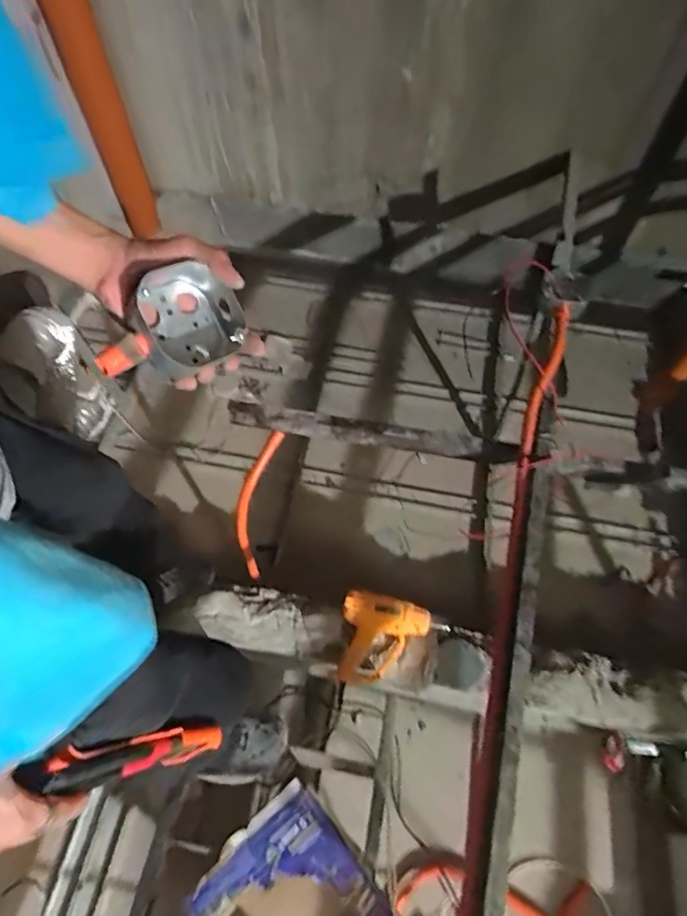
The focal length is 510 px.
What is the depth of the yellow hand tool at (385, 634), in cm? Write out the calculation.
Edges: (366, 590), (366, 683)
True size across the view ≈ 21.2 cm
Apparent size = 683 − 590 = 93 px
Distance from the camera = focal length × true size ÷ apparent size = 510 × 21.2 ÷ 93 = 116.3 cm
